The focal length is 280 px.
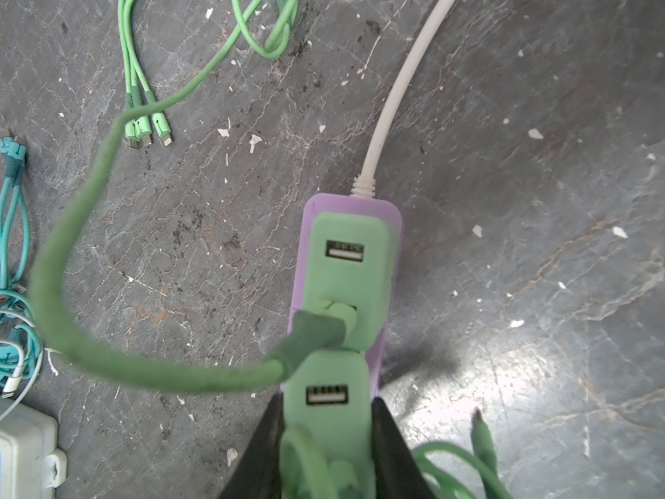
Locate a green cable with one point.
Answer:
(78,226)

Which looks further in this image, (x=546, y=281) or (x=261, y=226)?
(x=261, y=226)

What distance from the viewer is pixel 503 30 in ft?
0.461

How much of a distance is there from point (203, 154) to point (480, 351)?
20.6cm

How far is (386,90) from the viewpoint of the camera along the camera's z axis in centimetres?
15.7

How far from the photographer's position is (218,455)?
0.640 feet

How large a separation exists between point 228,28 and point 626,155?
0.231m

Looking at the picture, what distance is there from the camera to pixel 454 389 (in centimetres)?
15.1

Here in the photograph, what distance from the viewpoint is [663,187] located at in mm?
125

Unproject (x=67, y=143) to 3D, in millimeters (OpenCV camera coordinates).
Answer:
(-217, -82, 228)

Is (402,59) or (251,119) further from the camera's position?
(251,119)

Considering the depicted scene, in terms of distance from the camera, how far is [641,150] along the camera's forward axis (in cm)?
12.7

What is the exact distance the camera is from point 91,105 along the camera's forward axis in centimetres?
22.0

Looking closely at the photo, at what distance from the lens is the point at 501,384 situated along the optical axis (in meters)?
0.145

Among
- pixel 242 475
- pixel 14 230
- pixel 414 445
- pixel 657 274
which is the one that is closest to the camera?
pixel 242 475

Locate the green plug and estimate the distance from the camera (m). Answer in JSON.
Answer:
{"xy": [337, 423], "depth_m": 0.076}

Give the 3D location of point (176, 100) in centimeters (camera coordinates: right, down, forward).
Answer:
(-10.9, -9.8, 19.6)

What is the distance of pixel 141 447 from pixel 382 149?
269 mm

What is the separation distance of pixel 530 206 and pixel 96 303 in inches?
12.07
